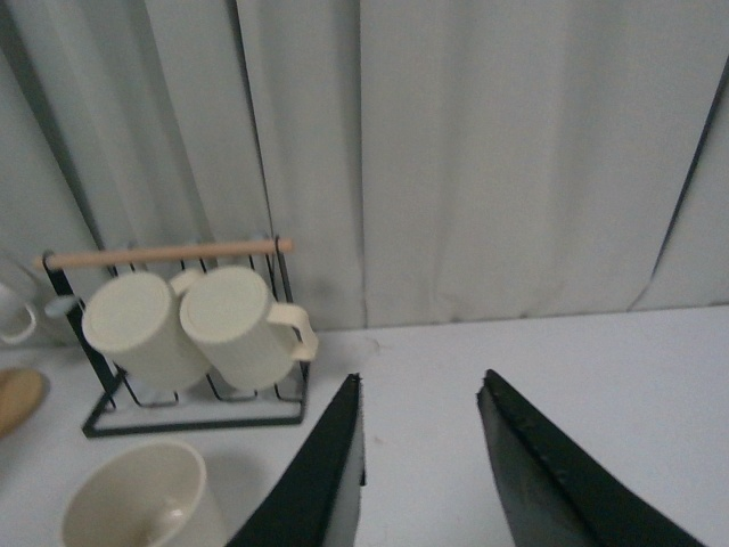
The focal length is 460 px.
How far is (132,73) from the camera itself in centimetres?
38.8

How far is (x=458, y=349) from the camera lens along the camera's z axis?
54.6 centimetres

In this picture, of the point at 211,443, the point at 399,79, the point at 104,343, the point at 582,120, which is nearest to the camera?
the point at 104,343

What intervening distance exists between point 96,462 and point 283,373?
0.676 feet

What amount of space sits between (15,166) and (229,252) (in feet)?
0.72

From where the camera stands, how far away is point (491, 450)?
92 mm

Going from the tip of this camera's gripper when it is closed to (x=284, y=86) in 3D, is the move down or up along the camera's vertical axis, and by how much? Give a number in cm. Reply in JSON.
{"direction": "up", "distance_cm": 18.7}

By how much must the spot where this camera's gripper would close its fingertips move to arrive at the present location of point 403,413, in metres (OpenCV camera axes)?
(0.032, 0.115, 0.365)

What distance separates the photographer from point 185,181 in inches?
17.63

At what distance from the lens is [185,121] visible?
0.40m

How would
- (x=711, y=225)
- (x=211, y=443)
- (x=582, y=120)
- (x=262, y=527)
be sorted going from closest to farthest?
(x=262, y=527) → (x=582, y=120) → (x=211, y=443) → (x=711, y=225)

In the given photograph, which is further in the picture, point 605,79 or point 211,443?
point 211,443

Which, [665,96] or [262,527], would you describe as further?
[665,96]

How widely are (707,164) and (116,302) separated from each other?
22.08 inches

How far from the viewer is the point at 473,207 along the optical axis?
467 millimetres

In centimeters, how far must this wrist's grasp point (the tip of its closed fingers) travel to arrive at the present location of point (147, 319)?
32.0

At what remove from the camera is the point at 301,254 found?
1.632ft

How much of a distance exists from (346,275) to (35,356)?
1.409 ft

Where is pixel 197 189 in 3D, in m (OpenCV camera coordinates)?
(-0.163, -0.087, 0.440)

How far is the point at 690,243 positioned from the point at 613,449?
25.2 centimetres

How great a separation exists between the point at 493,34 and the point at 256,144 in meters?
0.23

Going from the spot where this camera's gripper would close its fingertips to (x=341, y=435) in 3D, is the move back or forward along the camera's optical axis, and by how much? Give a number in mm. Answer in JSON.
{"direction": "back", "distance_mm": 23}

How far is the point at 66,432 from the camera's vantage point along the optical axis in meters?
0.47

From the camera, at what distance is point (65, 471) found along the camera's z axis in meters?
0.43

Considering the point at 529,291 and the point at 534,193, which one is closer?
the point at 534,193

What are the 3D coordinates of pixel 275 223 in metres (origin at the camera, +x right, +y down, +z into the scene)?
(-0.092, -0.057, 0.467)

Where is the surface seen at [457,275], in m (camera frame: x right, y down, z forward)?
(0.107, -0.004, 0.527)
